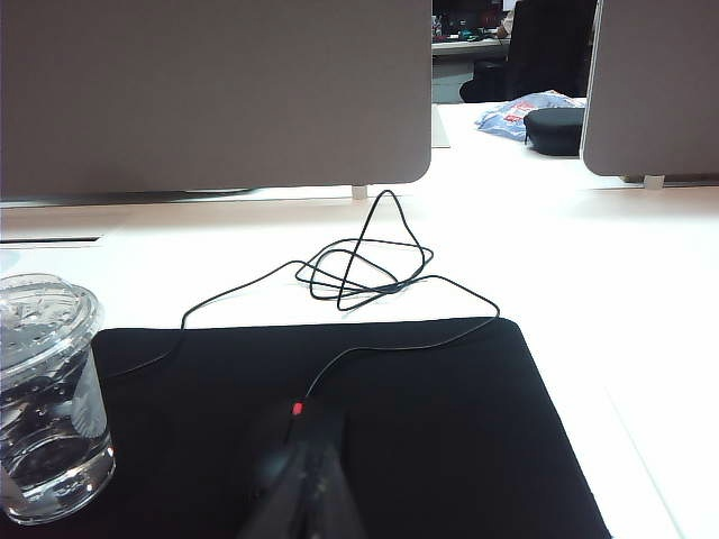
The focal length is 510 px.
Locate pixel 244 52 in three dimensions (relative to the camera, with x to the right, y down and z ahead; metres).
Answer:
(-0.151, -0.268, 0.637)

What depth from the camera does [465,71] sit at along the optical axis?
4236 mm

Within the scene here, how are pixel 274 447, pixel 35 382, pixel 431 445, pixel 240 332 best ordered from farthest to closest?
pixel 240 332, pixel 431 445, pixel 274 447, pixel 35 382

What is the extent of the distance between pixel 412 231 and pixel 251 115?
10.60 inches

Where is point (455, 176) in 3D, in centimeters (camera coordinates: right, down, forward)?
(14.0, -14.3, 80.0)

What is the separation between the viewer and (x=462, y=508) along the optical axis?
10.64 inches

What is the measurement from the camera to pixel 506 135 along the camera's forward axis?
1.030m

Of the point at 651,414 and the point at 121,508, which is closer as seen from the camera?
the point at 121,508

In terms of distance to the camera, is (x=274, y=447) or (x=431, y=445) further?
(x=431, y=445)

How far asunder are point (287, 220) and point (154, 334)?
0.275 meters

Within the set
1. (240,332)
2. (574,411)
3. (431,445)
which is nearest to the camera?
(431,445)

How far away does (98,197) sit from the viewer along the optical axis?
2.589 feet

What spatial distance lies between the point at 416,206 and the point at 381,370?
0.361 meters

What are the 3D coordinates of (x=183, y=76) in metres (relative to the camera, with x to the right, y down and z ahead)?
(-0.233, -0.244, 0.657)

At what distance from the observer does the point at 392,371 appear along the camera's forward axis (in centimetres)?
37.3

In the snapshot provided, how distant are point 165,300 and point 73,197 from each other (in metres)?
0.413

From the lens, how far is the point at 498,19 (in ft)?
14.067

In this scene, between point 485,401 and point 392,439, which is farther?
point 485,401

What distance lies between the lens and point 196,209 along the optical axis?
728mm

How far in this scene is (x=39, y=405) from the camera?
0.798ft

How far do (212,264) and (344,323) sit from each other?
0.673ft

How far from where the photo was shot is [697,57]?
61.0cm

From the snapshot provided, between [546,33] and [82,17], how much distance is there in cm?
292.5
